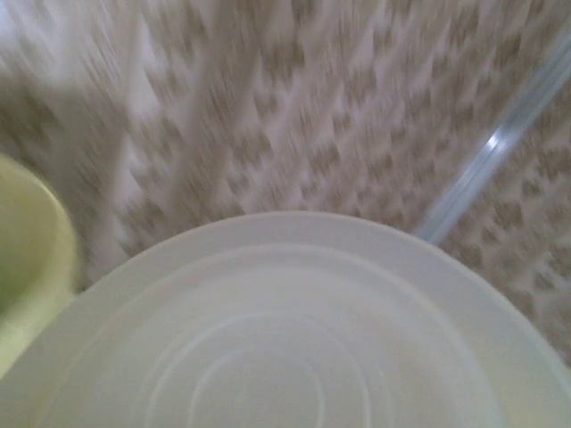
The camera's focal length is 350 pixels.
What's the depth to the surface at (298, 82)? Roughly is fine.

The camera is 49 centimeters from the surface at (298, 82).

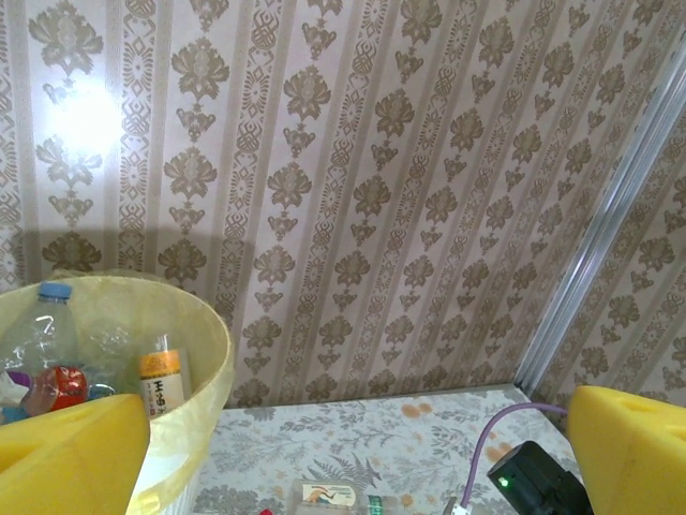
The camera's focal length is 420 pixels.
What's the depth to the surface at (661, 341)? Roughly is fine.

The camera is 81 centimeters from the surface at (661, 341).

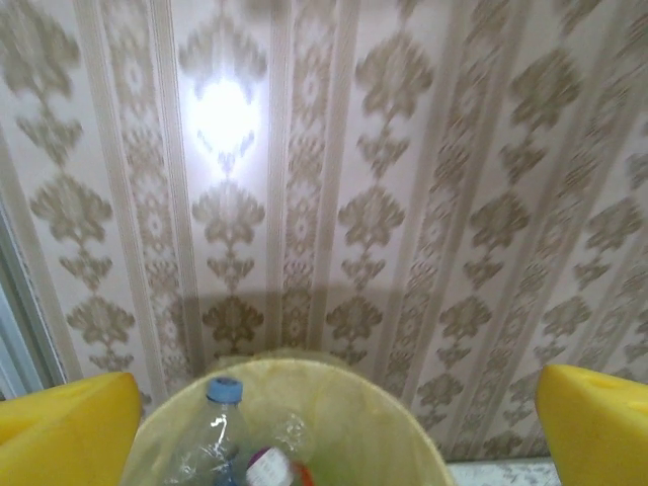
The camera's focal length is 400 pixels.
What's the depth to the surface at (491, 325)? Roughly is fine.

The camera is 50 centimeters from the surface at (491, 325).

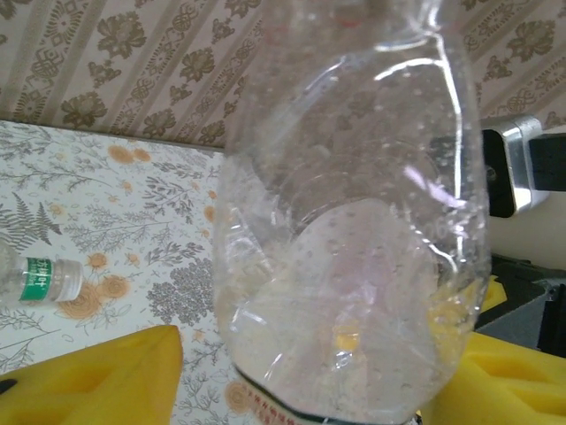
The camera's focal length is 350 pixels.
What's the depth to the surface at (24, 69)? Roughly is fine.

The camera is 43 centimeters from the surface at (24, 69).

